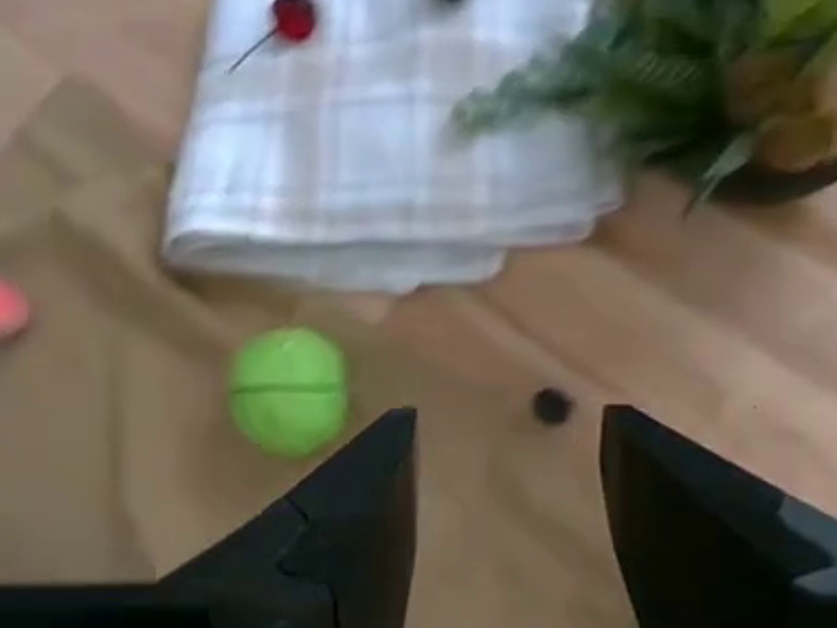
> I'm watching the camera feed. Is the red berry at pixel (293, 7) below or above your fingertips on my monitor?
above
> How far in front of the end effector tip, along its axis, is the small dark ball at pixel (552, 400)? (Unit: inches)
6.5 inches
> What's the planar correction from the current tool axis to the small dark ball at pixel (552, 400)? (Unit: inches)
right by 1.3 inches, then down by 3.1 inches
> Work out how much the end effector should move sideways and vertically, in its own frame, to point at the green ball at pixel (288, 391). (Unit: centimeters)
left by 7.4 centimeters, then down by 7.3 centimeters
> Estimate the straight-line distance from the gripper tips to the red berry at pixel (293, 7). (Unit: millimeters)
297 millimeters
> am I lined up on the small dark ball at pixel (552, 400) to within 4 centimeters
no
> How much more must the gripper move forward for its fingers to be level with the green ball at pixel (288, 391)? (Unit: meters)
0.159 meters
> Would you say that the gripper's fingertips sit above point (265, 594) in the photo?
yes
